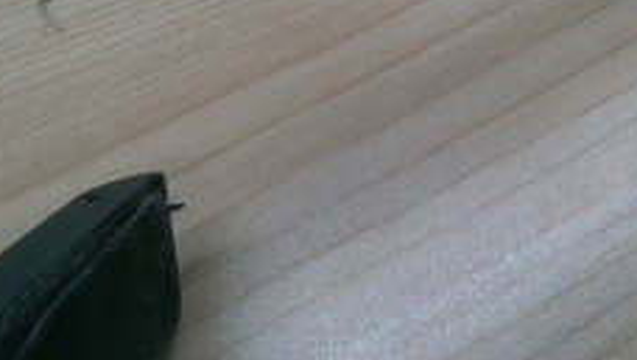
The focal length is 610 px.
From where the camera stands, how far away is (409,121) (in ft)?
0.356

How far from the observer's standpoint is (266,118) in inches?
4.42

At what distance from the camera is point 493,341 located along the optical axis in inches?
3.56

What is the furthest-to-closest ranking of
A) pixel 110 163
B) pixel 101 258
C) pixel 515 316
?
pixel 110 163
pixel 515 316
pixel 101 258

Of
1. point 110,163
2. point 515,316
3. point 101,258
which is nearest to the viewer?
point 101,258

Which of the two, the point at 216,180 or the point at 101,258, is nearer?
the point at 101,258

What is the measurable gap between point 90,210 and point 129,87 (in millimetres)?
49

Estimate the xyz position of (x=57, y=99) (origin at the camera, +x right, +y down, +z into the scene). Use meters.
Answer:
(-0.048, -0.015, 0.120)

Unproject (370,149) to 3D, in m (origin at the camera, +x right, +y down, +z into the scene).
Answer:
(0.009, -0.005, 0.107)

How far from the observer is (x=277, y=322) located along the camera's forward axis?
0.315 ft

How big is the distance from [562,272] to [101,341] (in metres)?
0.067

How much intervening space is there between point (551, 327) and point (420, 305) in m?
0.020

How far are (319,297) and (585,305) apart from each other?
4.2 centimetres

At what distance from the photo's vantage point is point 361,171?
0.105 meters

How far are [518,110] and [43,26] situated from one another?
95 millimetres

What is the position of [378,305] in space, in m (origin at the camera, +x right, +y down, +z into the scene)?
(0.010, 0.020, 0.095)

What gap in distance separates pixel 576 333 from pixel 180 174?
0.071 meters

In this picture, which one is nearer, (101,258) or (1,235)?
(101,258)

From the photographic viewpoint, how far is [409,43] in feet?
0.380

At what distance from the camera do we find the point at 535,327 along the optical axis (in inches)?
3.56

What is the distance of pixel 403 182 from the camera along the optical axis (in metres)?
0.104

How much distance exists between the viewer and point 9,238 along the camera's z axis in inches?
4.25

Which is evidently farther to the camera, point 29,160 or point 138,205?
point 29,160
